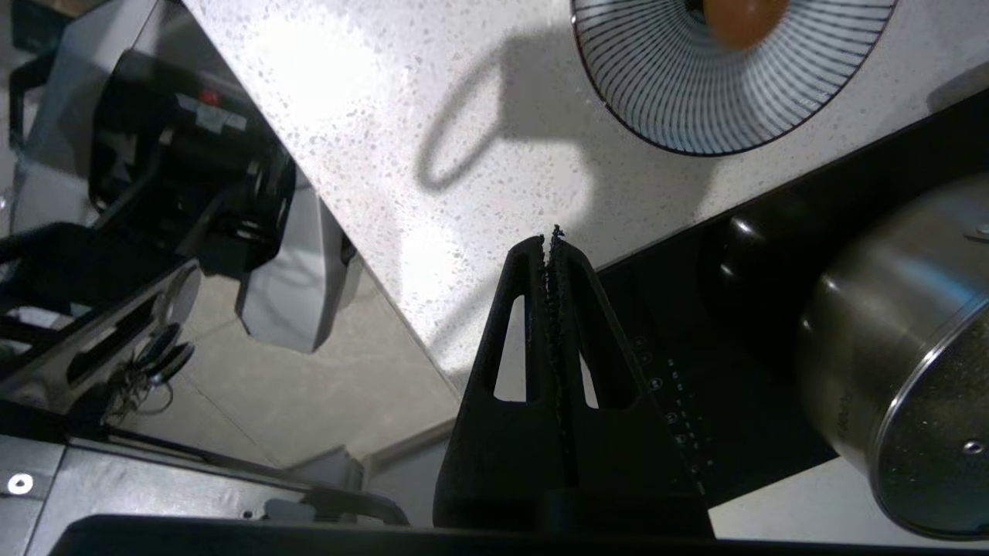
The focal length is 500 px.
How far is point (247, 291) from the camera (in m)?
0.968
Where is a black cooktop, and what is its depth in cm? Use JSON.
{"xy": [696, 254], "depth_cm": 35.8}
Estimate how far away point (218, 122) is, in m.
0.867
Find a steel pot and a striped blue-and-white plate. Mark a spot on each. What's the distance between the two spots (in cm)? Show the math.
Steel pot: pixel (905, 348), depth ≈ 27.5 cm
Striped blue-and-white plate: pixel (696, 93), depth ≈ 29.7 cm
Offset in the image plane ≈ 18.5 cm
Depth offset = 29.7 − 27.5 = 2.2 cm
Straight-line distance = √(offset in the image plane² + depth offset²) = √(18.5² + 2.2²) = 18.6 cm
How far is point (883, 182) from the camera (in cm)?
34.3
